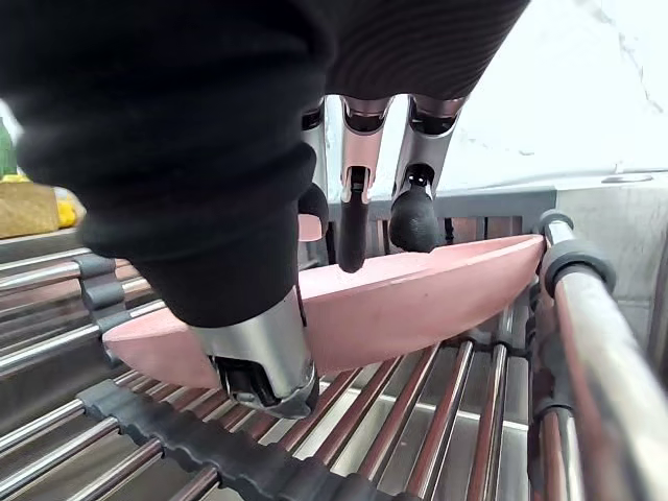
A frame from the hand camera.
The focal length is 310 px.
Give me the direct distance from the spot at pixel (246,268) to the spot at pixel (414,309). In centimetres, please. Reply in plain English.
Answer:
A straight line from the spot at pixel (246,268) to the spot at pixel (414,309) would be 5.4 centimetres long.
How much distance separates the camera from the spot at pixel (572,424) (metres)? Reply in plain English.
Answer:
The spot at pixel (572,424) appears at a camera distance of 0.099 metres.
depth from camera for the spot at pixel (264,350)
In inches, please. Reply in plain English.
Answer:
Measured from the camera, the spot at pixel (264,350) is 2.9 inches away.
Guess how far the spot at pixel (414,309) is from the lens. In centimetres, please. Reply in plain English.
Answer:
Along the camera's viewing axis, the spot at pixel (414,309) is 9.3 centimetres out.
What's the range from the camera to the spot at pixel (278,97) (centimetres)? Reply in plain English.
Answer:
The depth of the spot at pixel (278,97) is 5.1 centimetres.
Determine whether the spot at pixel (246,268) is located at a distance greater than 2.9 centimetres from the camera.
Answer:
Yes.
